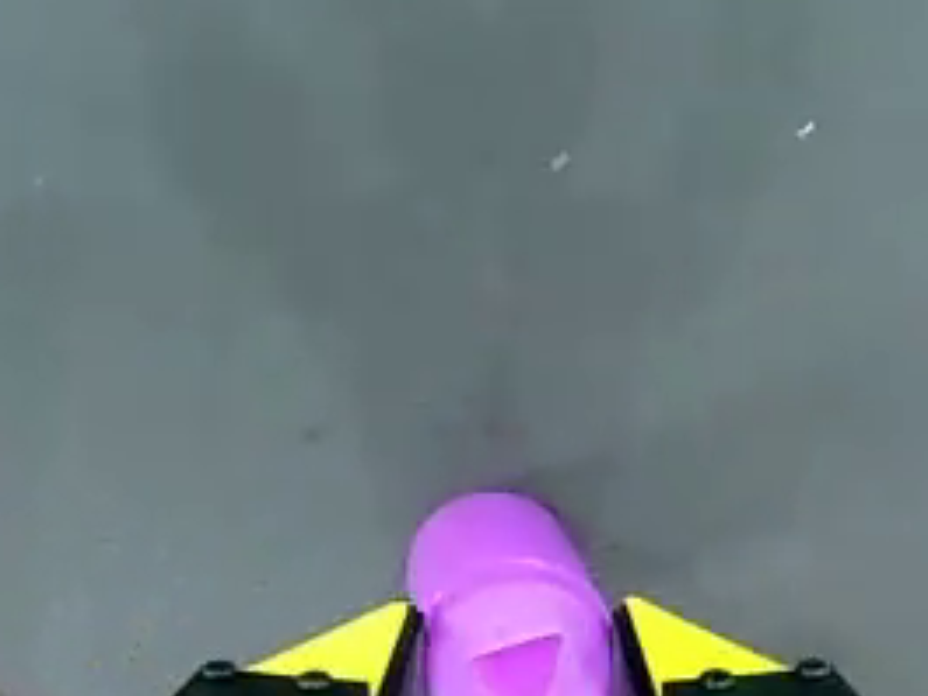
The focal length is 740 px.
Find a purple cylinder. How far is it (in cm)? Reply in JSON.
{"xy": [502, 592], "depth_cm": 10.5}
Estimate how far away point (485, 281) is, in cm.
15.2
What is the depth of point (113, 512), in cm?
14.4
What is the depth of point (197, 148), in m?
0.146
